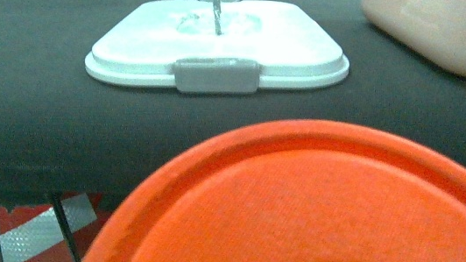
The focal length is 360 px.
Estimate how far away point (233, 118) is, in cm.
26.2
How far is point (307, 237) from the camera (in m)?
0.067
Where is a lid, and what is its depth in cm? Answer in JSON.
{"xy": [122, 65], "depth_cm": 27.1}
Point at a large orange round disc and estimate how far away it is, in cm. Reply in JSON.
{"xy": [289, 240], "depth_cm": 6.7}
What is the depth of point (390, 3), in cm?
41.2
